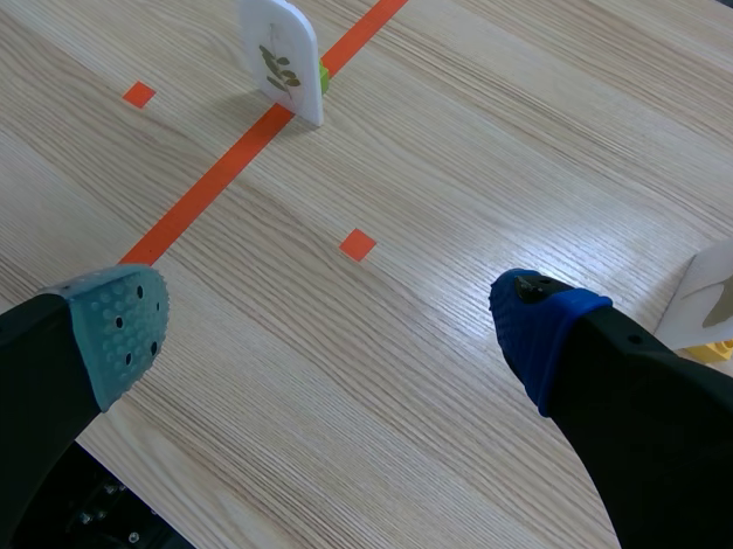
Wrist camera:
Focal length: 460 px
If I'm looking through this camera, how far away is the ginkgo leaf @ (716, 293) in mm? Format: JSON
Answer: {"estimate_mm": 276}
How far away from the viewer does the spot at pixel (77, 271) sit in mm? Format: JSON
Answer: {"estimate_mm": 323}
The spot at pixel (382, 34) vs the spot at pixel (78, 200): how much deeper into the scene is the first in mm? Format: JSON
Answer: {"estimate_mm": 59}
